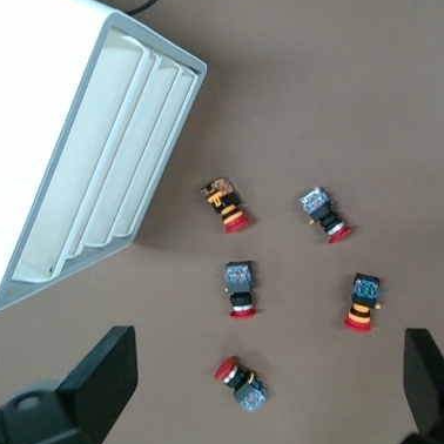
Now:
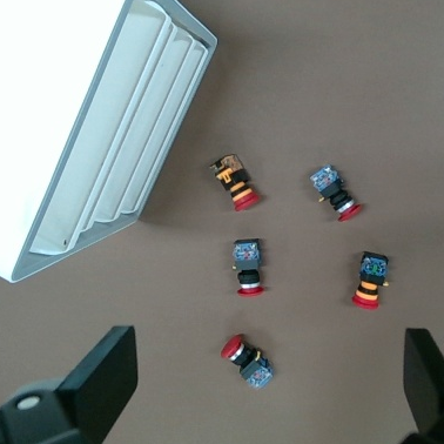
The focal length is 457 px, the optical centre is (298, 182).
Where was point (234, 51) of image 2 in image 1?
[224, 76]
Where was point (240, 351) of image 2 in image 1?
[233, 374]
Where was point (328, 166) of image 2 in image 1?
[317, 188]
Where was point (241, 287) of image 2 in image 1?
[233, 309]
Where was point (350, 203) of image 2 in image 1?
[340, 225]
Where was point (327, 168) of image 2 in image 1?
[316, 191]
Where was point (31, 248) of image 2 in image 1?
[13, 276]
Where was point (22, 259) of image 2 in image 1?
[4, 287]
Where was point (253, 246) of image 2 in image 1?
[244, 268]
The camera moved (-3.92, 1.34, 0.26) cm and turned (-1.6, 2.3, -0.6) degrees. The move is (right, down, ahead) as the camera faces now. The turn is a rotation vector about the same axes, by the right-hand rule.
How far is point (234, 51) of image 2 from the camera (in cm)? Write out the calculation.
In image 1: (224, 76)
Lens distortion: small
Corrected for the turn = (224, 76) rotated by (1.6, -2.3, 0.6) degrees = (206, 61)
Parallax in x = 206 − 234 = -28 px
Pixels from centre = 206 − 298 = -92 px
Depth = (focal length × move right − pixels from centre × move ahead) ÷ parallax = (457 × (-3.92) − (-92) × 0.26) ÷ (-28) = (-1791.44 − (-23.92)) ÷ (-28) = -1767.52 ÷ (-28) = 63.1 cm
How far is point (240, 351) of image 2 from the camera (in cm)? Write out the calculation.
In image 1: (233, 374)
Lens distortion: small
Corrected for the turn = (233, 374) rotated by (1.6, -2.3, 0.6) degrees = (213, 360)
Parallax in x = 213 − 240 = -27 px
Pixels from centre = 213 − 298 = -85 px
Depth = (focal length × move right − pixels from centre × move ahead) ÷ parallax = (457 × (-3.92) − (-85) × 0.26) ÷ (-27) = (-1791.44 − (-22.1)) ÷ (-27) = -1769.34 ÷ (-27) = 65.5 cm
